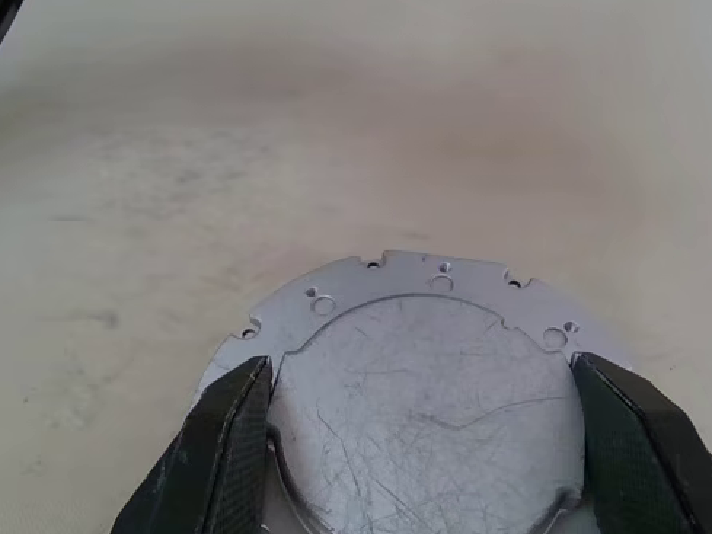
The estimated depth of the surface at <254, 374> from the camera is 9.7 centimetres.
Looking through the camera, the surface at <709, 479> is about 6.9 centimetres away.
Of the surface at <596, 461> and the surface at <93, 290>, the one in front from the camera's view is the surface at <596, 461>.
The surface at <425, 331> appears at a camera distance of 10.8 centimetres.
